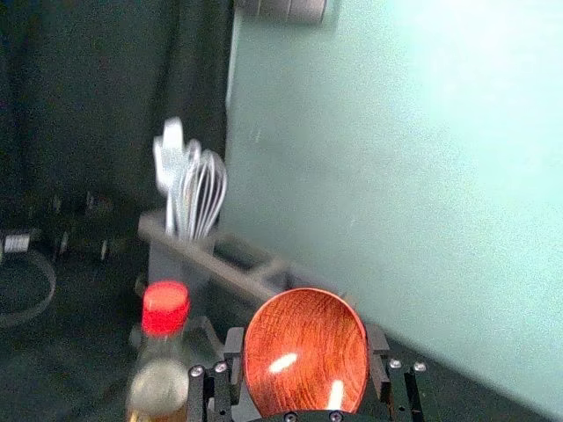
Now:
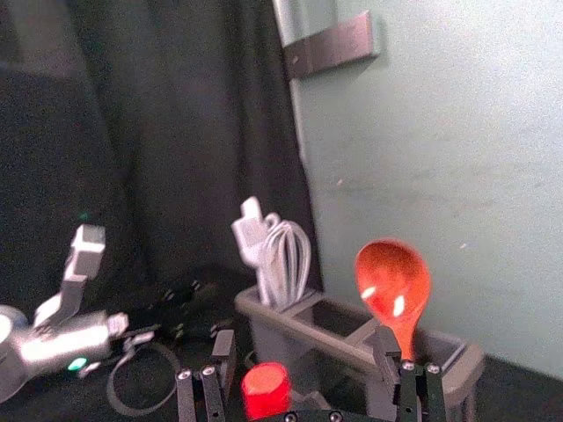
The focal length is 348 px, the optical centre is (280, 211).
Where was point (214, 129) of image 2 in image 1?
[137, 37]
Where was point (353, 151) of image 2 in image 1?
[278, 108]
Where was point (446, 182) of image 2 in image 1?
[353, 161]
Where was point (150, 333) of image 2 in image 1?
[26, 237]
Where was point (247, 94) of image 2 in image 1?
[184, 11]
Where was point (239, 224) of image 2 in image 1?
[160, 144]
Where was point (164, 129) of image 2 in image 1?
[75, 15]
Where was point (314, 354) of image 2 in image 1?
[208, 285]
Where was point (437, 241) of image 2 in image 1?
[331, 212]
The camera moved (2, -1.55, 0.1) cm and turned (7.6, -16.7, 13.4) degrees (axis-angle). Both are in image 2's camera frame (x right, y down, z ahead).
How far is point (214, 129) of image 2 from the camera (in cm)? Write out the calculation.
Same point in image 1: (137, 37)
Lens distortion: small
Without the rotation = (137, 37) rotated by (-7.6, 16.7, -13.4) degrees = (223, 124)
Shift in x = 223 - 214 = 9 px, too small to triangulate
Estimated depth: about 91.0 cm
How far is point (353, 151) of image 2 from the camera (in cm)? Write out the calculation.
Same point in image 1: (278, 108)
Lens distortion: small
Without the rotation = (278, 108) rotated by (-7.6, 16.7, -13.4) degrees = (361, 145)
Shift in x = 361 - 353 = 8 px, too small to triangulate
Estimated depth: about 89.6 cm
